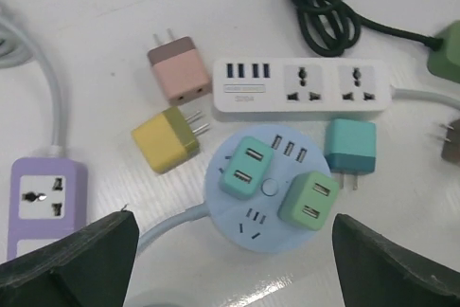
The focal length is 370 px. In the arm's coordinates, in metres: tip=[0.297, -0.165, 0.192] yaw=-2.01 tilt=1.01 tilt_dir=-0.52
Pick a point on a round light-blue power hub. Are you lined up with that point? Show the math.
Round light-blue power hub: pixel (250, 222)
Going straight down, the gripper lands at: (217, 219)
Offset right in the image ~ 0.026 m
Offset up in the image ~ -0.002 m
Image right, in the arm's axes = (cos(yaw), sin(yaw)) = (cos(-2.01), sin(-2.01)) = (-0.425, -0.905)
Image up, in the arm's axes = (-sin(yaw), cos(yaw)) = (0.905, -0.425)
Move = offset right * image right + offset up * image up = 0.026 * (-0.425, -0.905) + (-0.002) * (0.905, -0.425) = (-0.013, -0.023) m
Goal = tip + move = (0.297, -0.165) + (-0.013, -0.023) = (0.284, -0.188) m
Length of the move = sqrt((-0.013)**2 + (-0.023)**2) = 0.026 m
Lined up (within 0.02 m)? 0.026 >= 0.02, so no
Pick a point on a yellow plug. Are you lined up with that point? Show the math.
Yellow plug: pixel (166, 138)
Going straight down, the gripper lands at: (217, 219)
Offset right in the image ~ -0.043 m
Offset up in the image ~ 0.065 m
Image right, in the arm's axes = (cos(yaw), sin(yaw)) = (cos(-2.01), sin(-2.01)) = (-0.425, -0.905)
Image up, in the arm's axes = (-sin(yaw), cos(yaw)) = (0.905, -0.425)
Move = offset right * image right + offset up * image up = -0.043 * (-0.425, -0.905) + 0.065 * (0.905, -0.425) = (0.077, 0.011) m
Goal = tip + move = (0.297, -0.165) + (0.077, 0.011) = (0.374, -0.154) m
Length of the move = sqrt(0.077**2 + 0.011**2) = 0.078 m
Lined up (within 0.02 m)? 0.078 >= 0.02, so no
